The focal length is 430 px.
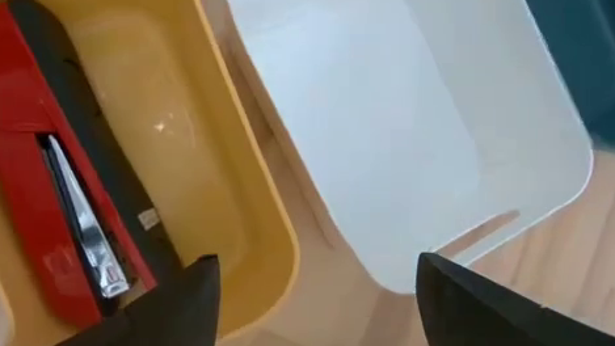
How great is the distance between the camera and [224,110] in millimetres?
213

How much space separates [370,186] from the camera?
0.928ft

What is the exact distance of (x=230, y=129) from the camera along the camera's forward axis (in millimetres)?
221

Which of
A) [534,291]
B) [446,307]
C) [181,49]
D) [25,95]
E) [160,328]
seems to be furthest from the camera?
[534,291]

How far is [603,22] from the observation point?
330 mm

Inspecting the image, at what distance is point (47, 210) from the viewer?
0.210 metres

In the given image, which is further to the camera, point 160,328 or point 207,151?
point 207,151

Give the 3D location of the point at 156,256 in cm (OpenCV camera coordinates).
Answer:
(-8.0, 4.4, 21.7)

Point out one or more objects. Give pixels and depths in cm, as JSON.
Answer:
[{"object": "red stapler", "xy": [50, 223], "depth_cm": 21.1}]

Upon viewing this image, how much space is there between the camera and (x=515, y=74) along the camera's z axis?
9.68 inches

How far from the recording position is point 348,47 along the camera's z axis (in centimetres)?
28.6

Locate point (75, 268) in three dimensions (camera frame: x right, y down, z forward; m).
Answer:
(-0.123, 0.050, 0.214)

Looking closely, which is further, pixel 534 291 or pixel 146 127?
pixel 534 291

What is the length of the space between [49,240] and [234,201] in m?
0.104

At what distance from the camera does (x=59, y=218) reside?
211 mm

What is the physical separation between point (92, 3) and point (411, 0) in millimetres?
198

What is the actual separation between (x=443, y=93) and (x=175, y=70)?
0.179 meters

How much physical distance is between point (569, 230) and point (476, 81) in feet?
0.466
